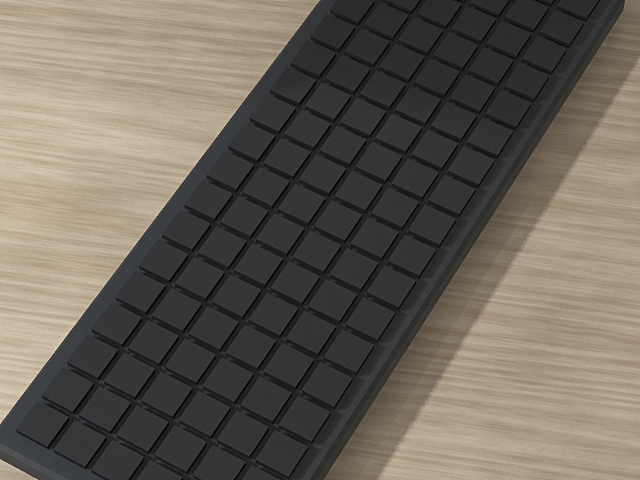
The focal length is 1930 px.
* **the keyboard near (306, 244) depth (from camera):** 86.4 centimeters.
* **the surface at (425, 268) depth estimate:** 85.9 centimeters.
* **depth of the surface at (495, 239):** 88.5 centimeters.
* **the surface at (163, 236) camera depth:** 86.8 centimeters.
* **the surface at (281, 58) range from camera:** 92.7 centimeters.
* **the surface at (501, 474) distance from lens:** 81.8 centimeters.
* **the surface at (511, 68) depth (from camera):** 92.3 centimeters.
